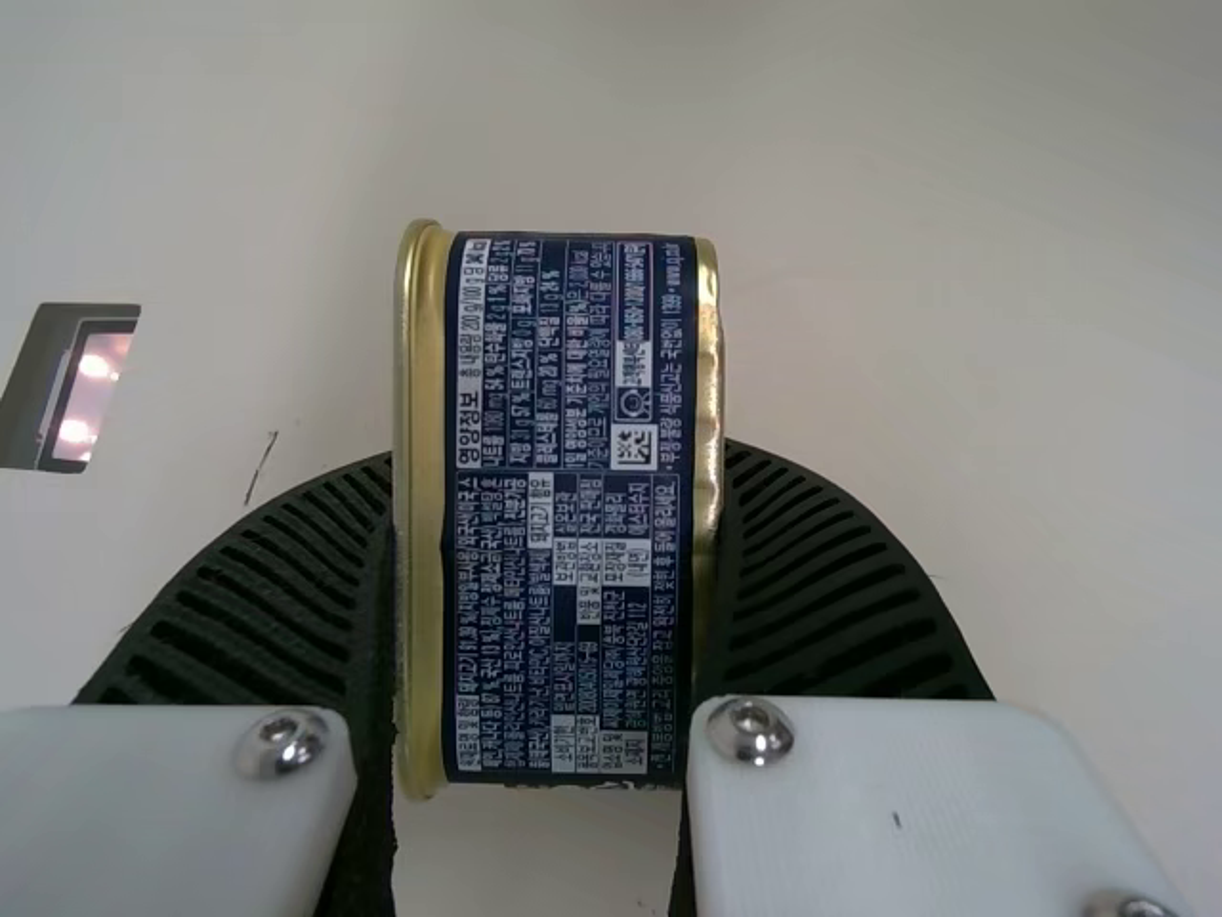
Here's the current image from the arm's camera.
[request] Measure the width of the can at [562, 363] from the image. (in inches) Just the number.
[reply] 1.8
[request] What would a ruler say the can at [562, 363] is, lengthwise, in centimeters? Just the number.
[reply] 7.9
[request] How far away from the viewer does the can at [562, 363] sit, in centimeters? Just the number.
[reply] 10.6
